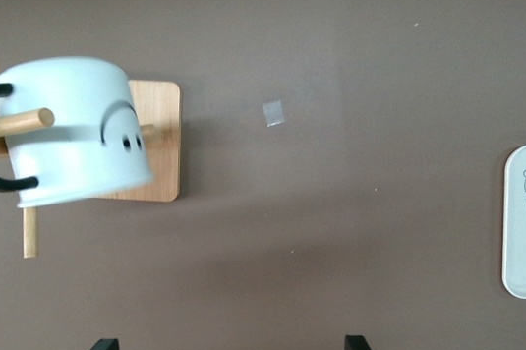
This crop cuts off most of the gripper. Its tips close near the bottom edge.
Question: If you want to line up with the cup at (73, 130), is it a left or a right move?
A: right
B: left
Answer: B

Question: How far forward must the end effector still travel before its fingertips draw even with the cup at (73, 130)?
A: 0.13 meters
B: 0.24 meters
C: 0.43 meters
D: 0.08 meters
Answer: D

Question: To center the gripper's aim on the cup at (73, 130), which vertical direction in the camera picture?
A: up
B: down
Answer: A

